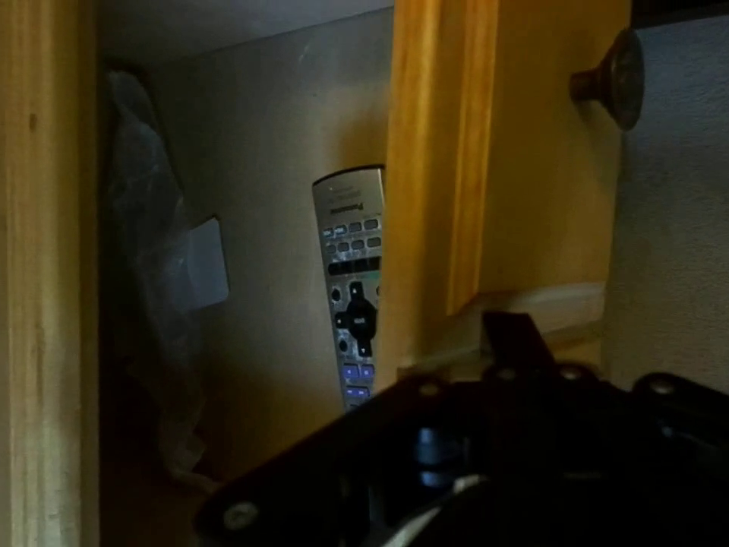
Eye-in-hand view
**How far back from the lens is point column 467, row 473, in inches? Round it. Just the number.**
5

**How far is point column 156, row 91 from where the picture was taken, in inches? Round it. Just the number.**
18

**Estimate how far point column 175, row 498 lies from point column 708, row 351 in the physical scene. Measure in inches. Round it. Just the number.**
25

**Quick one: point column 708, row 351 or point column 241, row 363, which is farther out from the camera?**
point column 708, row 351

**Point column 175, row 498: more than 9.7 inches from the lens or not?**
yes

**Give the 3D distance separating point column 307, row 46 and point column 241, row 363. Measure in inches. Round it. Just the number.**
9

